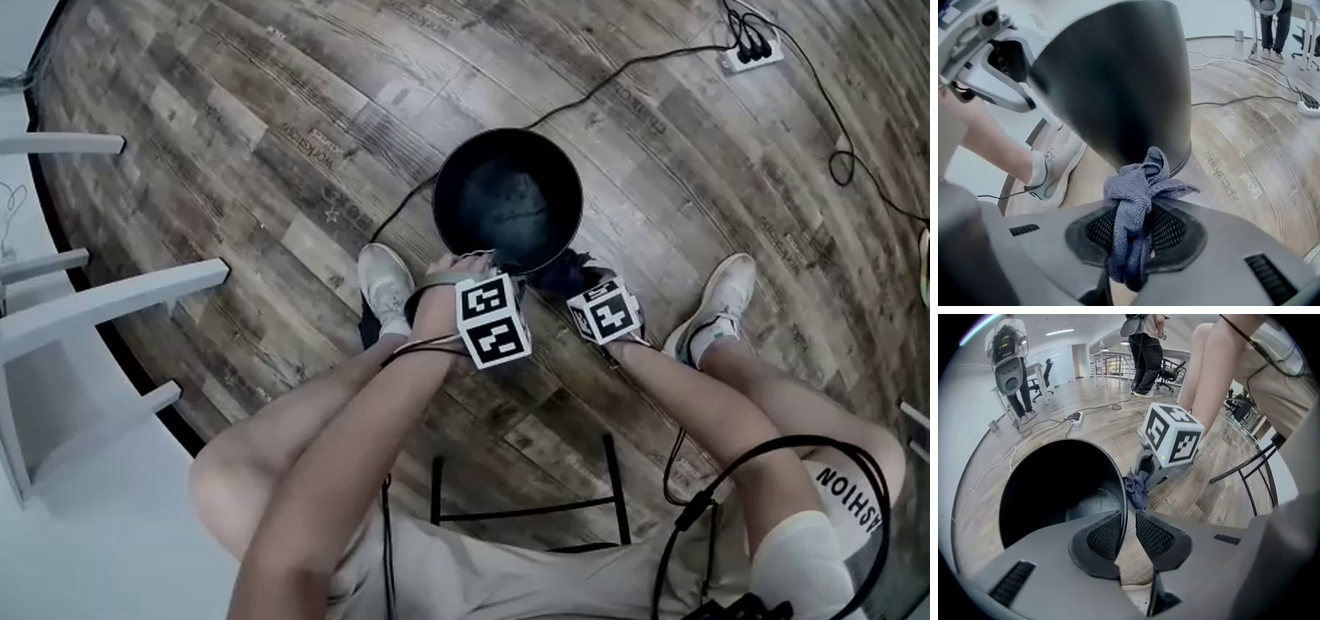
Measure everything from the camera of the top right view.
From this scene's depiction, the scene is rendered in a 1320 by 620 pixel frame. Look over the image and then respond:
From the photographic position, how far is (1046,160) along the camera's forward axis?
265 mm

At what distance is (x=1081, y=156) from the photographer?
39.1cm

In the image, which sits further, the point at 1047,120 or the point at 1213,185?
the point at 1047,120

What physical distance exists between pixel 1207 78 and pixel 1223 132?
382 millimetres

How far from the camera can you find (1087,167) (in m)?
0.349

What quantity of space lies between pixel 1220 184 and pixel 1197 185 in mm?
47

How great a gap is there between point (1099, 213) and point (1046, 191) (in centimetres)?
30.7

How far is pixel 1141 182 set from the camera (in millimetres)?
95

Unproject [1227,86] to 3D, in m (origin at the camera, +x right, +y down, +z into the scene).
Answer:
(0.406, -0.272, 0.270)

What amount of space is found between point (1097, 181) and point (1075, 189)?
0.094 metres

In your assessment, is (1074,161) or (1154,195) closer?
(1154,195)

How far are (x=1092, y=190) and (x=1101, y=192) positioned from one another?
1.24 inches

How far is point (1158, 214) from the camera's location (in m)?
0.083

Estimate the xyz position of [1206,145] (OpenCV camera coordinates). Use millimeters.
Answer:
(187, -17, 210)

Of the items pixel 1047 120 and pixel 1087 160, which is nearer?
pixel 1087 160

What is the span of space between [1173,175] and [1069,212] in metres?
0.197

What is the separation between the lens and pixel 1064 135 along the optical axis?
611 mm

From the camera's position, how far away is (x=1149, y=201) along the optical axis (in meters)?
0.088

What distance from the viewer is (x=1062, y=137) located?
60.3cm

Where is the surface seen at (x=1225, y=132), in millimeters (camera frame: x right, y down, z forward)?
(248, -49, 198)

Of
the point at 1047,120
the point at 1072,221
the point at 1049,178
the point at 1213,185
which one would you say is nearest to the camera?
the point at 1072,221

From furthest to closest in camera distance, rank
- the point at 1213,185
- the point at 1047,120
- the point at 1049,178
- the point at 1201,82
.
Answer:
the point at 1047,120 > the point at 1201,82 > the point at 1049,178 > the point at 1213,185

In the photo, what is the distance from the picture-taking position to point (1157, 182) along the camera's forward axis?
100mm
